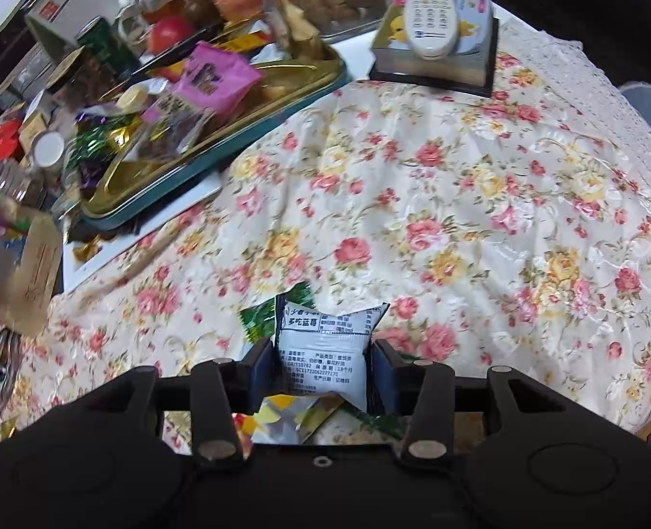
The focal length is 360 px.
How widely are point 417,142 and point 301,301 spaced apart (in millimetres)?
166

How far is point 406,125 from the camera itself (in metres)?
0.293

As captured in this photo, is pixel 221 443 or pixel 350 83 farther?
pixel 350 83

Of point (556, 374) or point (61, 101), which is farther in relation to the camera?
point (61, 101)

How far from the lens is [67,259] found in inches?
13.65

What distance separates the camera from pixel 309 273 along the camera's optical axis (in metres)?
0.274

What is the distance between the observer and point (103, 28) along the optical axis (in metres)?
0.354

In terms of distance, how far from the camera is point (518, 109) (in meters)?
0.274

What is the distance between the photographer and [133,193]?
289 millimetres

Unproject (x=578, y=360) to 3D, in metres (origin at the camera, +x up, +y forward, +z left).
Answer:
(-0.067, 0.197, -0.175)

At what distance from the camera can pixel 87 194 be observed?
0.296 metres

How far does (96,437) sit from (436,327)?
0.222m

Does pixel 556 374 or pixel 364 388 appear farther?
pixel 556 374

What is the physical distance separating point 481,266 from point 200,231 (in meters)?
0.243

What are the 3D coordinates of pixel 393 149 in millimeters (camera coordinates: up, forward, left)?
(96, 287, -57)

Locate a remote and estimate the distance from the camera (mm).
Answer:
(429,16), 261 mm

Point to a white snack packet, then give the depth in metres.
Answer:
(323, 353), 0.132 metres

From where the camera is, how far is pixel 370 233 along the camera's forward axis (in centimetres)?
26.8

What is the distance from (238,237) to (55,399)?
0.298 metres
